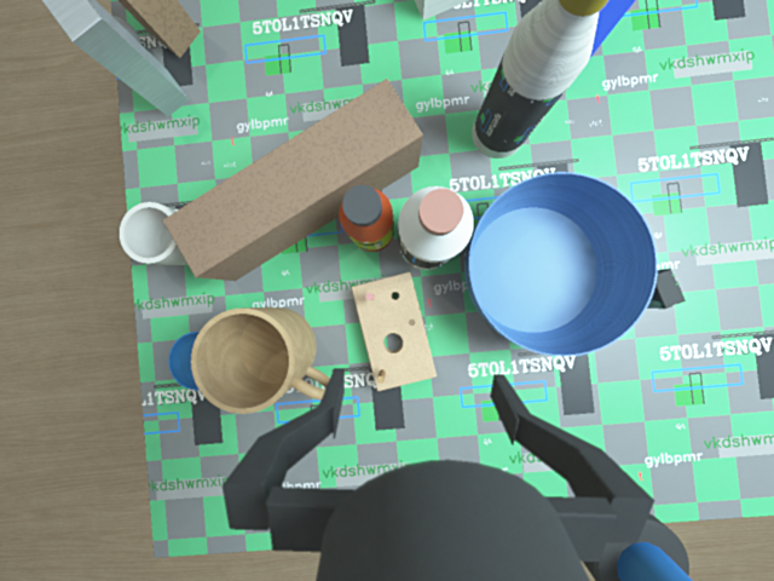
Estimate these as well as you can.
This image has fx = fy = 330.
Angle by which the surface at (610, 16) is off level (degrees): 0 deg
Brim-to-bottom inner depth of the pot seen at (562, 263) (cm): 6.3 cm
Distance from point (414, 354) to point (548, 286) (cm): 15.6 cm
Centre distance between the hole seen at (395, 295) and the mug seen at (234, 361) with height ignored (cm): 13.9 cm
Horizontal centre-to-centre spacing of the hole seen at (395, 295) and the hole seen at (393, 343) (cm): 4.8 cm
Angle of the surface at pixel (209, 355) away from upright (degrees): 0 deg
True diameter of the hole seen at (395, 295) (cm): 0.9 cm
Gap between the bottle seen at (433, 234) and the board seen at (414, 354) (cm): 0.8 cm
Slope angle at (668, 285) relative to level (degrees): 0 deg
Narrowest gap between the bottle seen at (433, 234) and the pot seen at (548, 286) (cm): 0.6 cm
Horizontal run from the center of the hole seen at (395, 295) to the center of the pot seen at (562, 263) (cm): 14.5 cm
